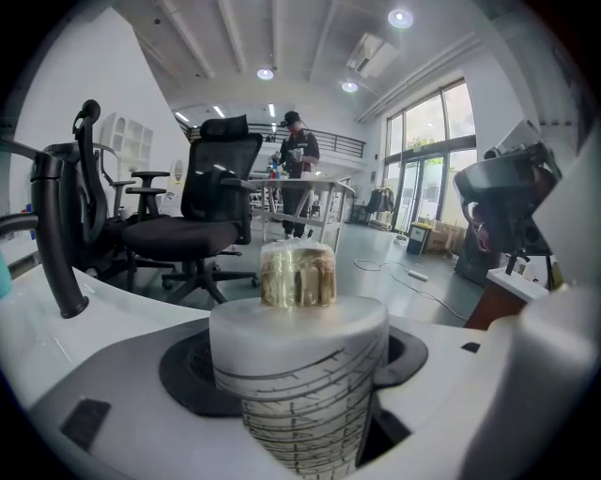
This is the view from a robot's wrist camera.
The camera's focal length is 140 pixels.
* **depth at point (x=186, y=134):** 4.00 meters
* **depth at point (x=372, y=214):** 4.98 meters
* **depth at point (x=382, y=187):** 4.41 meters
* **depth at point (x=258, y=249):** 1.59 meters
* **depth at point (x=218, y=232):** 0.47 meters
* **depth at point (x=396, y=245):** 2.62 meters
